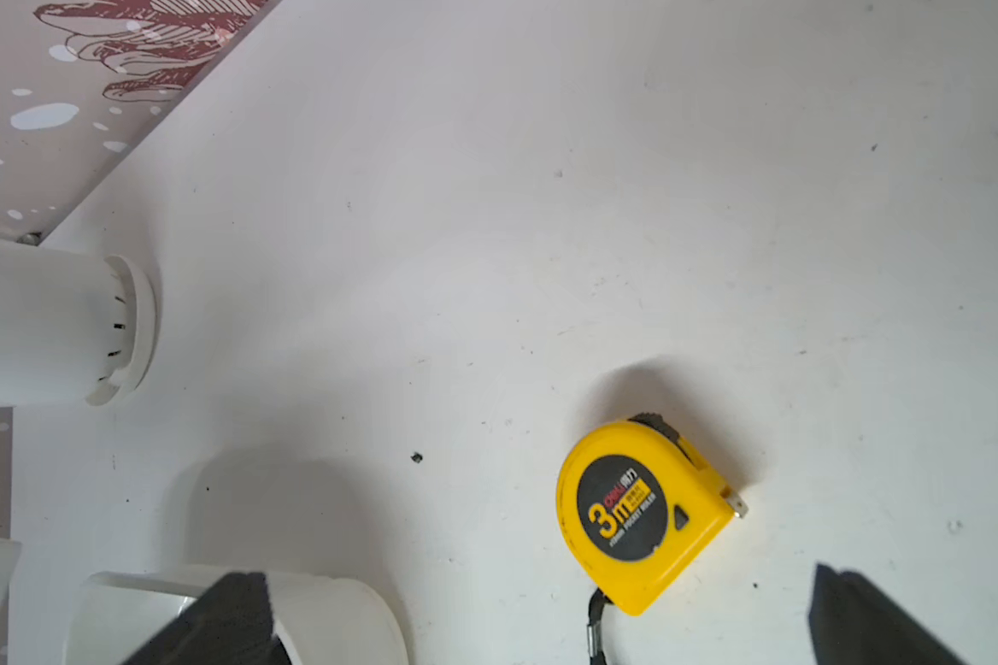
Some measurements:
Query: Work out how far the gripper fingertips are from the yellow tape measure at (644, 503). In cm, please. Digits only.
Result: 11.8
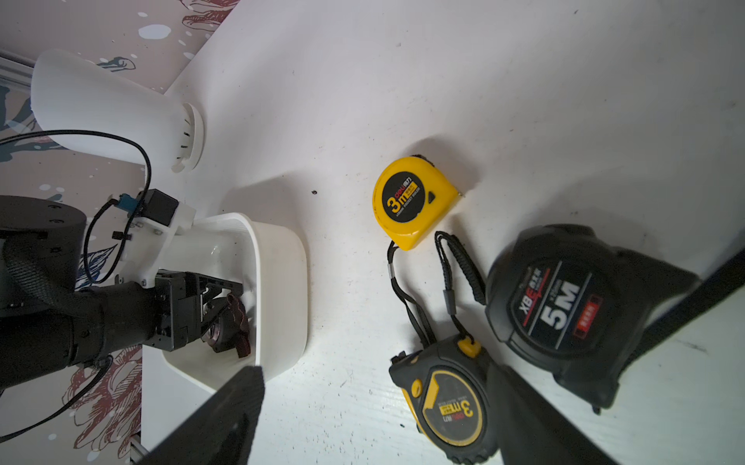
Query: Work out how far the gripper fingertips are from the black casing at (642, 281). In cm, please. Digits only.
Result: 12.0
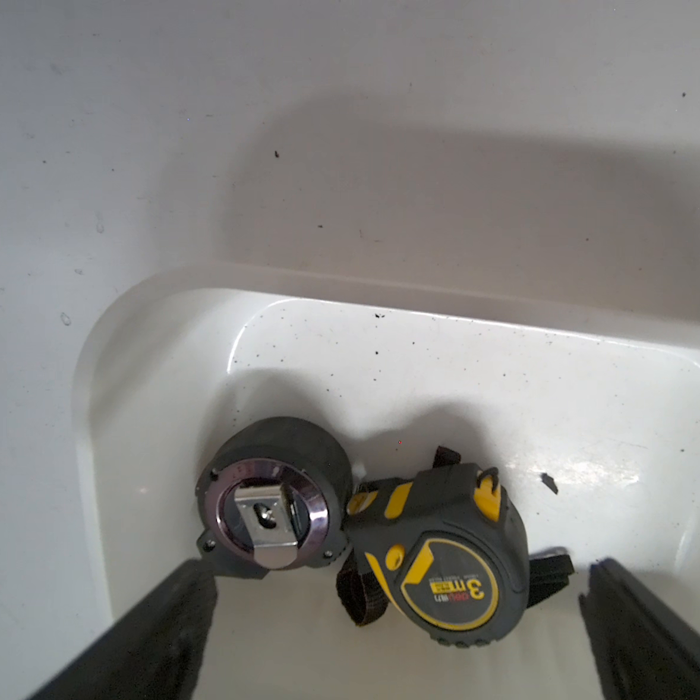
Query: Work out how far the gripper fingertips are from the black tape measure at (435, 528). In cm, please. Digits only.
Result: 4.7
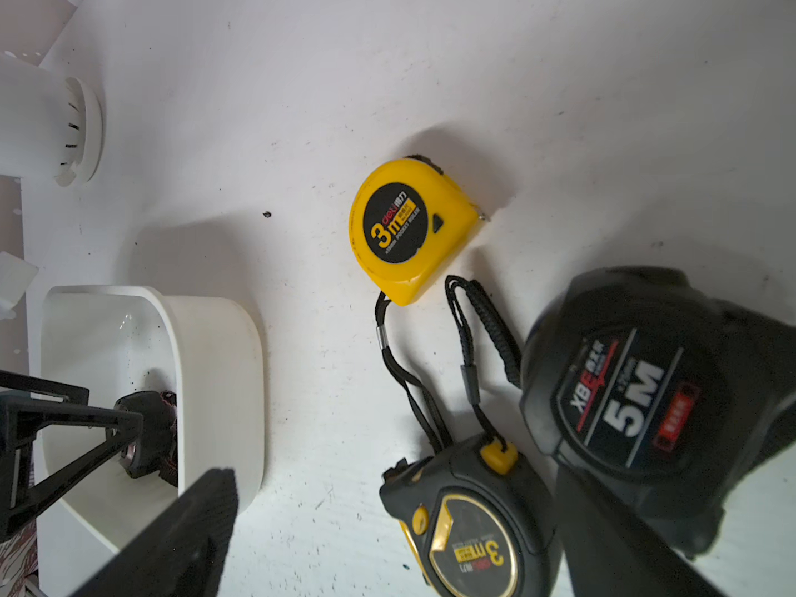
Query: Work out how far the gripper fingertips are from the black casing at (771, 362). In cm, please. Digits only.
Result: 10.4
